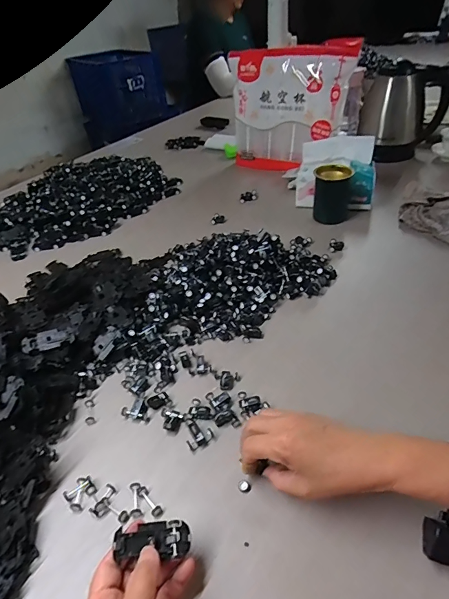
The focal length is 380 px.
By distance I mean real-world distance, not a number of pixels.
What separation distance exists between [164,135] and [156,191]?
50.7 cm

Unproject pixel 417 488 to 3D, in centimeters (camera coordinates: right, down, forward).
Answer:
(15.9, 15.5, 31.6)

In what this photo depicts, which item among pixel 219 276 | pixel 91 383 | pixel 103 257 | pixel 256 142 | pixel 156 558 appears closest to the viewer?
pixel 156 558

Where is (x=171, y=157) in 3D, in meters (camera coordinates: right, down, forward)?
(-0.172, -0.459, 1.240)

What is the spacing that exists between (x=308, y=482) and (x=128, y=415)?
23.1cm

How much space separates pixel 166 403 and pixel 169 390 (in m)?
0.022

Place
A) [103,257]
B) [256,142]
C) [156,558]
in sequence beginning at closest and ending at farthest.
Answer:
[156,558], [103,257], [256,142]

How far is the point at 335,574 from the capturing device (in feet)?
1.113

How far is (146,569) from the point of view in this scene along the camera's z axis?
0.297 m

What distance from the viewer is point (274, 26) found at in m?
0.930

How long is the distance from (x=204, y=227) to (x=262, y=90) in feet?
1.330

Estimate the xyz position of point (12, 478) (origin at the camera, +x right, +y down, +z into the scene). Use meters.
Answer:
(-0.220, 0.186, 0.399)

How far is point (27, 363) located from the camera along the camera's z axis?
1.617 feet

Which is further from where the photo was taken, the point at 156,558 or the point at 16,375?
the point at 16,375

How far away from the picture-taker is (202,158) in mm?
1196

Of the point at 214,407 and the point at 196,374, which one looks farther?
the point at 196,374

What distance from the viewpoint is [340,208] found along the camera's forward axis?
2.599ft

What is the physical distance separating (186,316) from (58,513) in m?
0.299

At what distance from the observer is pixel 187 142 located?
4.177 feet

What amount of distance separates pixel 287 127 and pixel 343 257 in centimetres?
45.8

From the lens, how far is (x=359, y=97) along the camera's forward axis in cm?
112.4

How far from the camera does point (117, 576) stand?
1.029 feet

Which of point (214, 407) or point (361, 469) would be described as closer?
point (361, 469)
